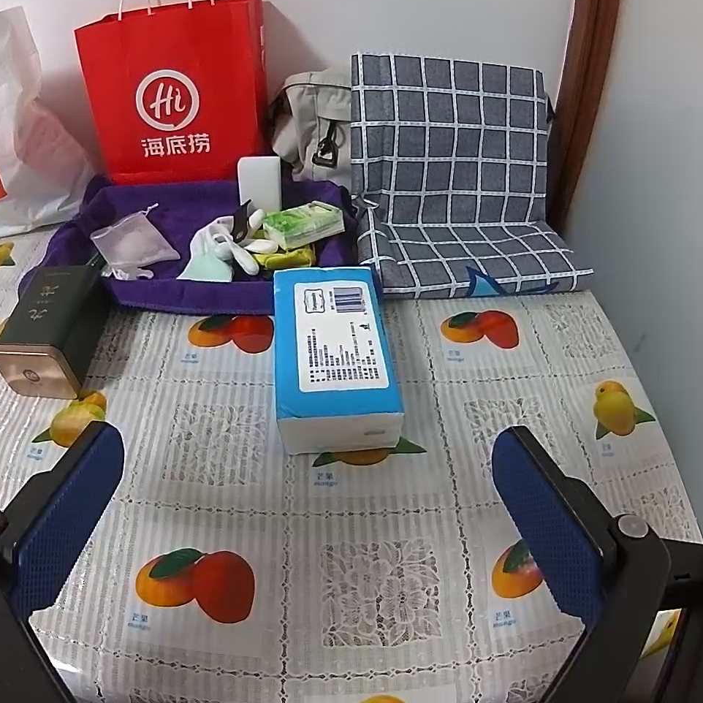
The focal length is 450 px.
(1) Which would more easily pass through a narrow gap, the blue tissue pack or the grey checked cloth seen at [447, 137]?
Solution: the blue tissue pack
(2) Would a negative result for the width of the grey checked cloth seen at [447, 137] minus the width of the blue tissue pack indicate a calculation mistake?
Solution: yes
